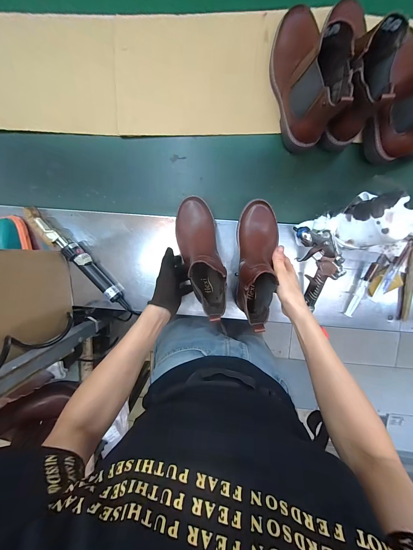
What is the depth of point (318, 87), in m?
0.400
